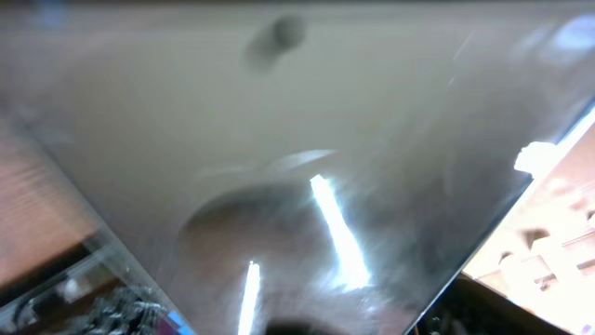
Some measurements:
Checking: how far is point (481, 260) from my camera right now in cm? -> Roughly 95.7 cm
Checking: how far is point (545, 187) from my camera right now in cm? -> Roughly 80.9 cm
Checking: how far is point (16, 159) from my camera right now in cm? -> Roughly 16.1 cm
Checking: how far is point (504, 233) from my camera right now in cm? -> Roughly 89.6 cm
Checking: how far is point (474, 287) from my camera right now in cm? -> Roughly 7.2 cm
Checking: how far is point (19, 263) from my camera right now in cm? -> Roughly 26.3 cm
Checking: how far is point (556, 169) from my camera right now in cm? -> Roughly 78.3 cm
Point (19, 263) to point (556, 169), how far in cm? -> Roughly 106.1 cm
